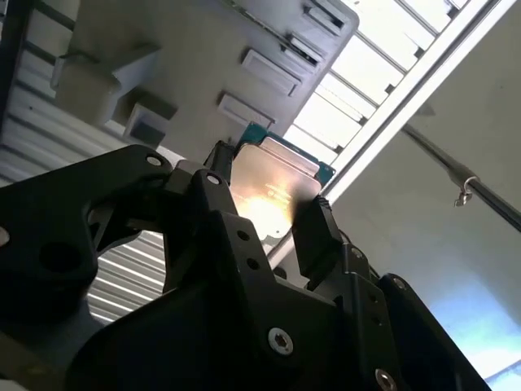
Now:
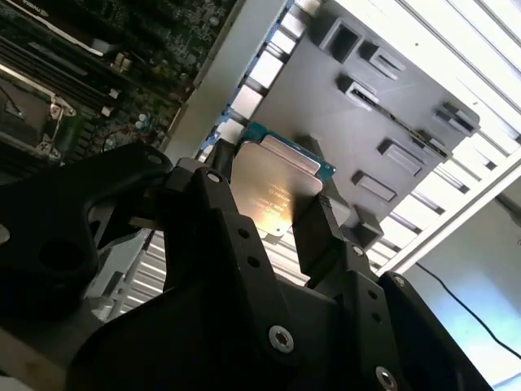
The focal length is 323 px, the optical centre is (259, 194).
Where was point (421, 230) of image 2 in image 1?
hidden
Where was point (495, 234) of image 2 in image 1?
[474, 220]
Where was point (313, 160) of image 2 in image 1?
moved
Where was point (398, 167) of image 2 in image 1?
[270, 86]
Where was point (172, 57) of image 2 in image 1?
out of view
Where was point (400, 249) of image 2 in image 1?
hidden
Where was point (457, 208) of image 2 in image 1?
[357, 144]
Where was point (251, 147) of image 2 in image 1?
moved
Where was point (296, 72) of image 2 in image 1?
out of view
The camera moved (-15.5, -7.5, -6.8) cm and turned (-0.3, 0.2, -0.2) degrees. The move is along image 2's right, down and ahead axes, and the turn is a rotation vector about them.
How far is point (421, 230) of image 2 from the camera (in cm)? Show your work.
Match in image 1: hidden, so can't triangulate
Depth: about 44.6 cm
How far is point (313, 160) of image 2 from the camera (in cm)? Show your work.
Match in image 1: it moved, so can't triangulate
Depth: about 13.9 cm
